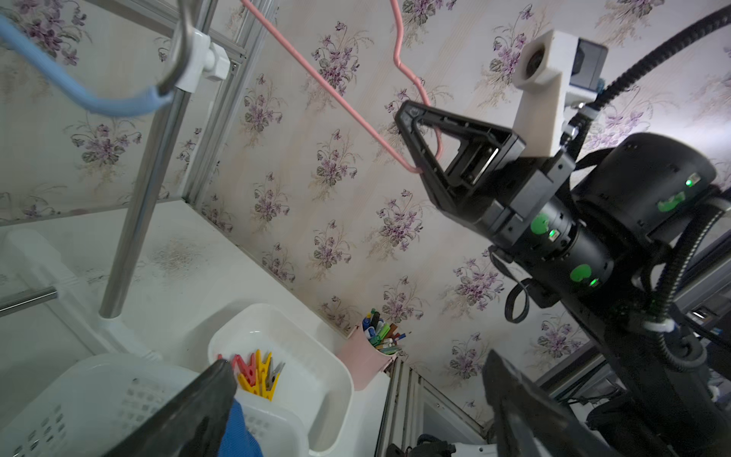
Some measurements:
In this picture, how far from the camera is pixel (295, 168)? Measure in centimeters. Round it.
68 cm
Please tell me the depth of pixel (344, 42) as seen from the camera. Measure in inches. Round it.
23 in
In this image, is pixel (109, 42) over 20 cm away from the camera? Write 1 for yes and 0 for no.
1
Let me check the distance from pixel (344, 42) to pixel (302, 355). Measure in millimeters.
641 mm
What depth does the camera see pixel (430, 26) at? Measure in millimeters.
537 mm
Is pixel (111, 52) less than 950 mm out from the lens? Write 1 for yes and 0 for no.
1
